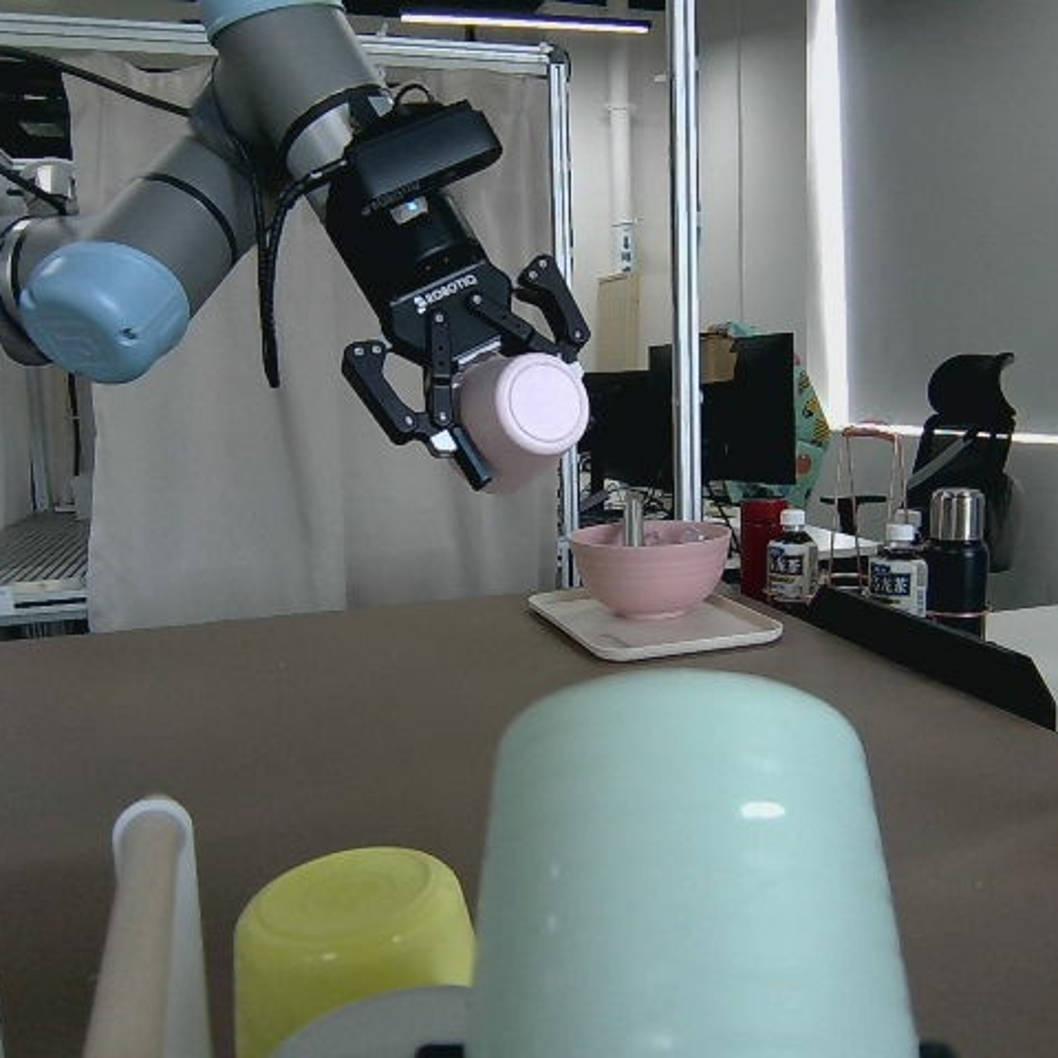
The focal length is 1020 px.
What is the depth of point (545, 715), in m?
0.148
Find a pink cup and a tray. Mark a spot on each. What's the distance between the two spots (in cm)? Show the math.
Pink cup: pixel (525, 406), depth: about 55.6 cm
Tray: pixel (719, 622), depth: about 115.9 cm
Offset across the image: about 25.2 cm
Depth offset = 115.9 - 55.6 = 60.3 cm
Straight-line distance = sqrt(offset across the image^2 + depth offset^2) = sqrt(25.2^2 + 60.3^2) = 65.4 cm
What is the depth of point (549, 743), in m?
0.143
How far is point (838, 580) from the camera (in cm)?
137.4
